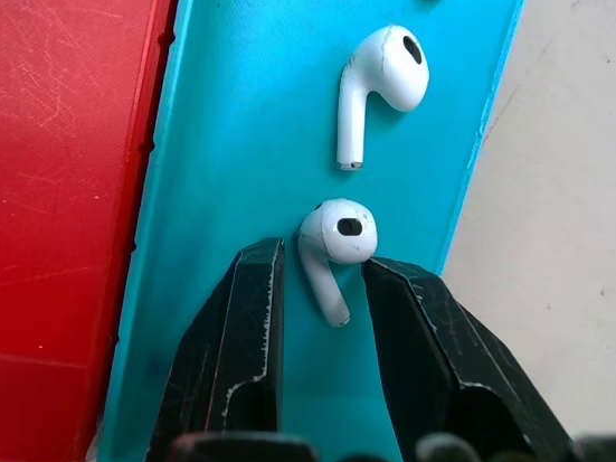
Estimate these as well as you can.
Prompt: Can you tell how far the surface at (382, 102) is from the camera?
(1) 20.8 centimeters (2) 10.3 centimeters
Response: 2

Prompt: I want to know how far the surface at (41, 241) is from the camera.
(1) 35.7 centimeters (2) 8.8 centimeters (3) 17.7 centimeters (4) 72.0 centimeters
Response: 2

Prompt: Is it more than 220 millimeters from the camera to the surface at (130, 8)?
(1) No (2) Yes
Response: 1

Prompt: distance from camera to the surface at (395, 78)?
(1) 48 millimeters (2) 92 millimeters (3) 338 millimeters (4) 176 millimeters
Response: 2

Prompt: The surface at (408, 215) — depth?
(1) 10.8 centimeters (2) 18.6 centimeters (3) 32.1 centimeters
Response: 1

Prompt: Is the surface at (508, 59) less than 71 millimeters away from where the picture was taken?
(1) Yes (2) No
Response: 2

